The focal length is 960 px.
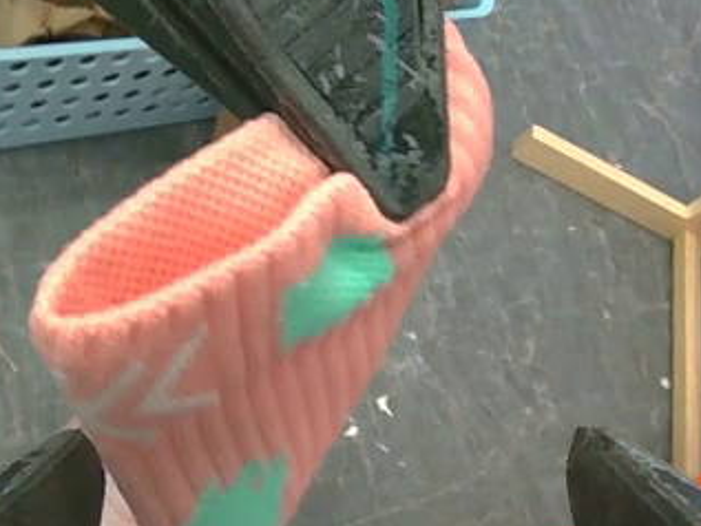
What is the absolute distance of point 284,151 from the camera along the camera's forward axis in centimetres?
13.4

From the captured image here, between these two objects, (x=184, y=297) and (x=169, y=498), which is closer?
(x=184, y=297)

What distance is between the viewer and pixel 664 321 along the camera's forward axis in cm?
60.7

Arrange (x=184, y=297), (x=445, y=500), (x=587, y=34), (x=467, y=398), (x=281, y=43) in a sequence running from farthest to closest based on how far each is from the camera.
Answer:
(x=587, y=34)
(x=467, y=398)
(x=445, y=500)
(x=281, y=43)
(x=184, y=297)

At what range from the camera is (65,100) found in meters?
0.428

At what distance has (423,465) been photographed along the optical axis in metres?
0.474

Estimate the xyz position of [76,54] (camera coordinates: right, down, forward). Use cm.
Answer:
(-11.1, -8.4, 39.4)

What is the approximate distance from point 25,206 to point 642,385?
364 millimetres

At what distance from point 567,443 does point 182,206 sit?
0.437 m

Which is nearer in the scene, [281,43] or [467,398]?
[281,43]

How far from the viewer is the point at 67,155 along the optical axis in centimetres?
46.3

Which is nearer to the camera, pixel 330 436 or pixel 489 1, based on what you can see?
pixel 330 436

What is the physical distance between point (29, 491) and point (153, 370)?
20 mm

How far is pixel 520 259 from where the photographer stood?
0.572 metres

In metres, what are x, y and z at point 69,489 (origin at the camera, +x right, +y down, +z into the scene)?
(-0.038, 0.031, 0.128)

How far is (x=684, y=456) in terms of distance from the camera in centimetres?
54.5

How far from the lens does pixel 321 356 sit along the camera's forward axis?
14.0 cm

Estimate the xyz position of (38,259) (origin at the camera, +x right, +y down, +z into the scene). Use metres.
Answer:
(-0.141, -0.001, 0.431)

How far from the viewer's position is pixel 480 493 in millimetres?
483

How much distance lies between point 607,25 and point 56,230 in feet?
1.517

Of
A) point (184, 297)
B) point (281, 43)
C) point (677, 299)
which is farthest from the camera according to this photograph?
point (677, 299)

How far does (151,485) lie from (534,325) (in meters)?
0.439

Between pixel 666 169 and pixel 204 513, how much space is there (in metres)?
0.600
